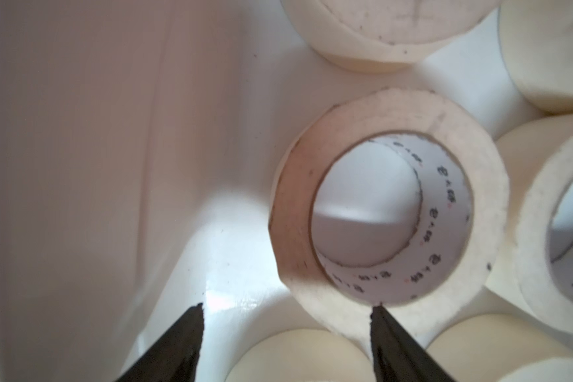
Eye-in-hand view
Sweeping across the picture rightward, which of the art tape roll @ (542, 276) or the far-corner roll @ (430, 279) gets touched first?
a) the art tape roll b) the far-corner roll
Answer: b) the far-corner roll
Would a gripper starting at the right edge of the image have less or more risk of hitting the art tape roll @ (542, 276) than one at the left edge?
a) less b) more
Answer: b) more
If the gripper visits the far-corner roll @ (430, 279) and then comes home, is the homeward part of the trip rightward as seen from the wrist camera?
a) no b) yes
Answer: a) no
